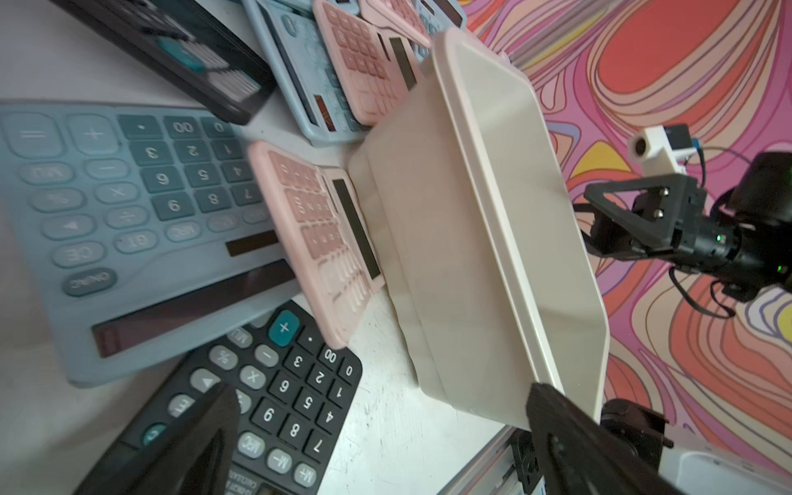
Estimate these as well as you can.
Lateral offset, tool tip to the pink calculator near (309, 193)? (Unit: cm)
5.9 cm left
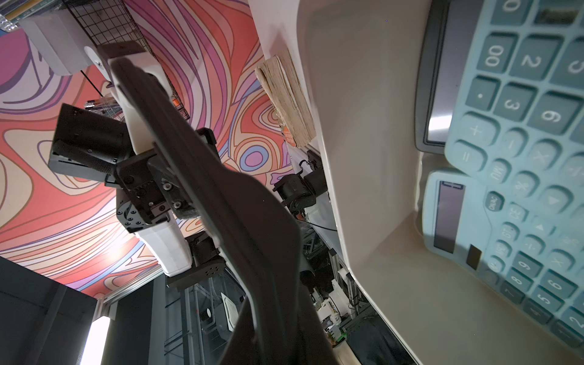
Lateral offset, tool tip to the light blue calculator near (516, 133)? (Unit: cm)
14.0 cm right
